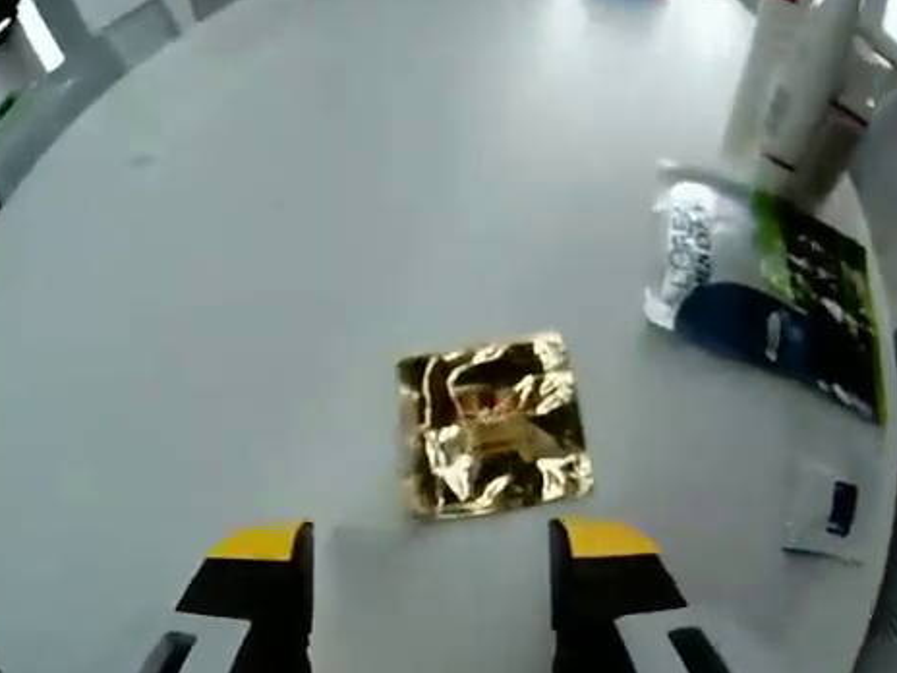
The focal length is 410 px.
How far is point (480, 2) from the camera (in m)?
0.345
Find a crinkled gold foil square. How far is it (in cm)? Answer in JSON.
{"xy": [495, 443], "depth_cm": 13.7}
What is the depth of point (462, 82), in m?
0.247
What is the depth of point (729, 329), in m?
0.135
